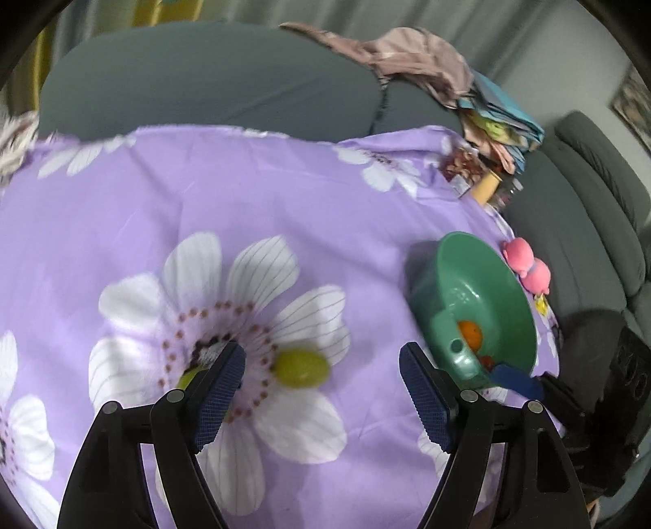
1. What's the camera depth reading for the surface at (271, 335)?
roughly 20.1 centimeters
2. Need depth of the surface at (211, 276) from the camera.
roughly 19.7 centimeters
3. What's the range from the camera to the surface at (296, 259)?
roughly 24.1 centimeters
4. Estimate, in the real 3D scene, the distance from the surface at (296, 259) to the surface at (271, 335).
roughly 7.9 centimeters
